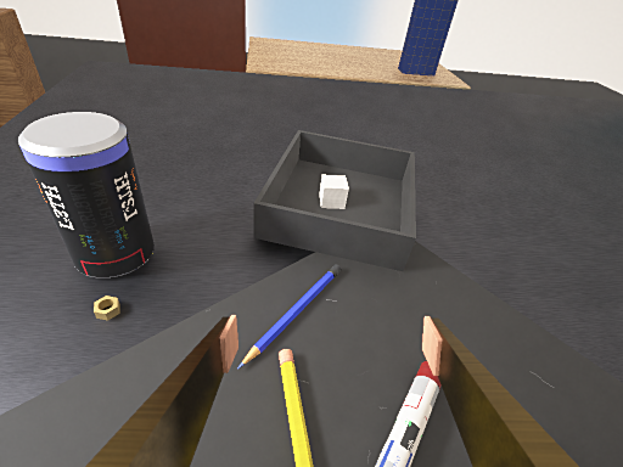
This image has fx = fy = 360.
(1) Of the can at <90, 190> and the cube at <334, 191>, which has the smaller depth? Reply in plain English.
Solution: The can is closest.
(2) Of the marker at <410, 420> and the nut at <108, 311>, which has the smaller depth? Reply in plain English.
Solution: The marker is closest.
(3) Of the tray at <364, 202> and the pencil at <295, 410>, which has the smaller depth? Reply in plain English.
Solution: The pencil is closest.
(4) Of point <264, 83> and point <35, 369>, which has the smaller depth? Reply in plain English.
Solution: Point <35, 369> is closest.
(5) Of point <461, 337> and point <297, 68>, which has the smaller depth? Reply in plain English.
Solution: Point <461, 337> is closest.
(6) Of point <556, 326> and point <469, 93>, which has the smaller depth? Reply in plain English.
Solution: Point <556, 326> is closest.
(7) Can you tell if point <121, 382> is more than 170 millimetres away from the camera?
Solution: Yes.
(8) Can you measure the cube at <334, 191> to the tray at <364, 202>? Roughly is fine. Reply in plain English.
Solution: approx 51 millimetres
